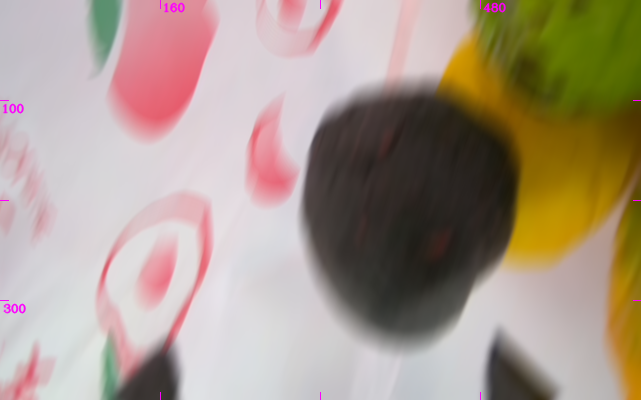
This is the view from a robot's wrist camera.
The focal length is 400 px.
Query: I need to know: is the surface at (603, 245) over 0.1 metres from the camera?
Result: yep
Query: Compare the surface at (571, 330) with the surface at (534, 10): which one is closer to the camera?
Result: the surface at (534, 10)
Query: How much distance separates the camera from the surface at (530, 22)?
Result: around 0.076 metres
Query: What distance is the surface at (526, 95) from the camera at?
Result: around 0.092 metres
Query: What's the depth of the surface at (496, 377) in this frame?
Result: around 0.095 metres
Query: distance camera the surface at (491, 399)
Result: around 0.100 metres
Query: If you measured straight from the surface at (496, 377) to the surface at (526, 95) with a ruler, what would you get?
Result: around 0.061 metres
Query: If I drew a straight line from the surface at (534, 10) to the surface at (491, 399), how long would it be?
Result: around 0.082 metres
